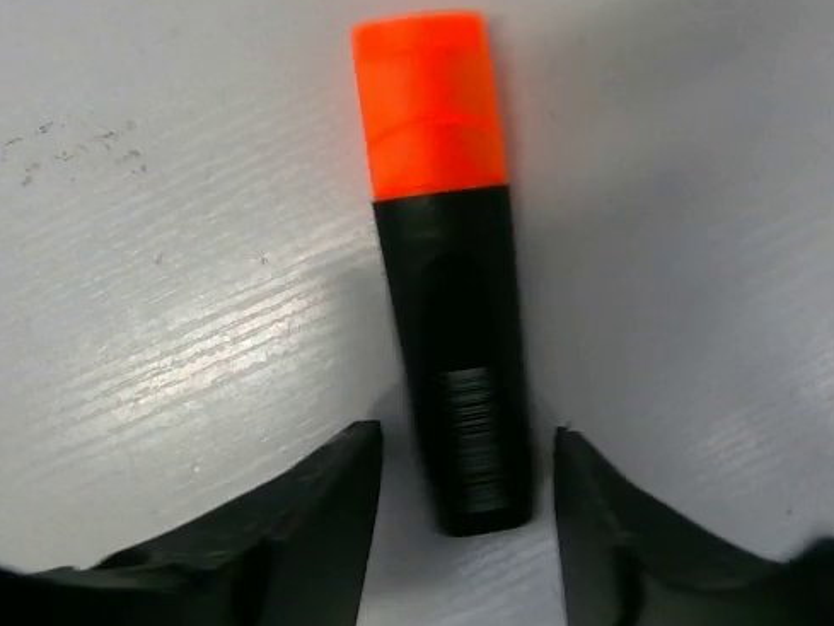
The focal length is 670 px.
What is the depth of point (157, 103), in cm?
13.4
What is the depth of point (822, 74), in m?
0.141
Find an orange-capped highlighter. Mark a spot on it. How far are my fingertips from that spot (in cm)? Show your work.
Where the fingertips would meet: pixel (462, 441), depth ~ 14.9 cm
Orange-capped highlighter: pixel (430, 116), depth ~ 12.3 cm
Ahead = object depth - fingertip depth = 12.3 - 14.9 = -2.6 cm
Right of the fingertips ~ -0.5 cm
Down from the fingertips ~ -6.2 cm
Distance = sqrt(ahead**2 + right**2 + down**2) = sqrt((-2.6)**2 + (-0.5)**2 + (-6.2)**2) = 6.7 cm
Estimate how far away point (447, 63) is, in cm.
12.2
